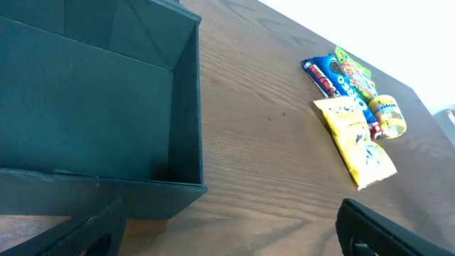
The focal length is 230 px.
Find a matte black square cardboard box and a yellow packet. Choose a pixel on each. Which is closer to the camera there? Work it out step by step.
Matte black square cardboard box: pixel (100, 97), depth ≈ 22.3 cm
Yellow packet: pixel (367, 159), depth ≈ 36.5 cm
Depths: 22.3 < 36.5
Closer to the camera: matte black square cardboard box
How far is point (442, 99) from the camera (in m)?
0.935
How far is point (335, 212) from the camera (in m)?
0.308
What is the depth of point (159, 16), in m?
0.228
